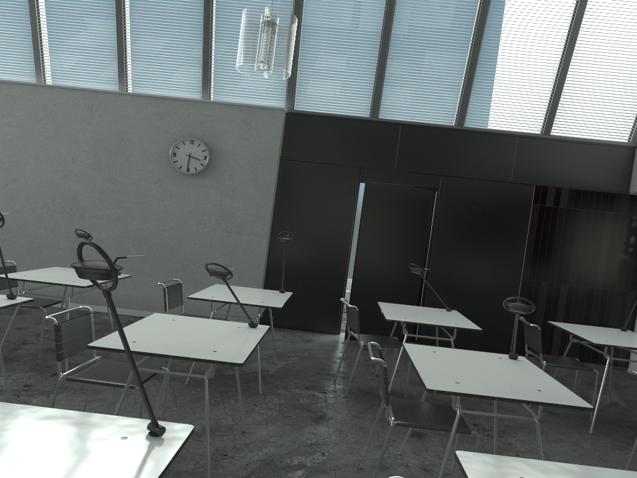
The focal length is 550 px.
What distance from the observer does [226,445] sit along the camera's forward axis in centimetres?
313

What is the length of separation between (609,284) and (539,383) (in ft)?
14.4

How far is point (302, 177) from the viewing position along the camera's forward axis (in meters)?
6.45

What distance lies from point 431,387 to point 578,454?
187cm

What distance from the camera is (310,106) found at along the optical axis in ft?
21.2

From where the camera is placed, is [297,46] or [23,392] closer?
[23,392]

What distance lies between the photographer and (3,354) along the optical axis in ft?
14.3

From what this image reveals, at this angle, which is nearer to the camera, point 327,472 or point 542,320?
point 327,472

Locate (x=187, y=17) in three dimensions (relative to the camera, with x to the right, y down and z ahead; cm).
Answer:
(-148, -249, 622)

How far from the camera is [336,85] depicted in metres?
6.35

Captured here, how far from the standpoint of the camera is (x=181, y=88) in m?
6.49

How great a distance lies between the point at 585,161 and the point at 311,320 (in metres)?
3.63

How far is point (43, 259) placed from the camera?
20.9 feet

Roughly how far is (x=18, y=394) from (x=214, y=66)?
4.19 meters

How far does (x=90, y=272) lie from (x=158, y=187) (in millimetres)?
5202

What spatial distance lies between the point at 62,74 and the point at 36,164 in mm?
1129

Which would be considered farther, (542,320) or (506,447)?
(542,320)

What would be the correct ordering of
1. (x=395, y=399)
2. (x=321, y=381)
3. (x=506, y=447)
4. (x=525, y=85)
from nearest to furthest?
1. (x=395, y=399)
2. (x=506, y=447)
3. (x=321, y=381)
4. (x=525, y=85)

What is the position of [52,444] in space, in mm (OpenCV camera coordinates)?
(-695, 538, 1442)

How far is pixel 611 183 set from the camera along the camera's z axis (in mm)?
6303

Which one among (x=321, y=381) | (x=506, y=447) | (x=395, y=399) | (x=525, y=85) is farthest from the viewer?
(x=525, y=85)

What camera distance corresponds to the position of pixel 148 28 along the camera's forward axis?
6.29 metres

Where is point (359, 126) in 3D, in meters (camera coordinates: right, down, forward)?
(0.48, -1.31, 6.41)
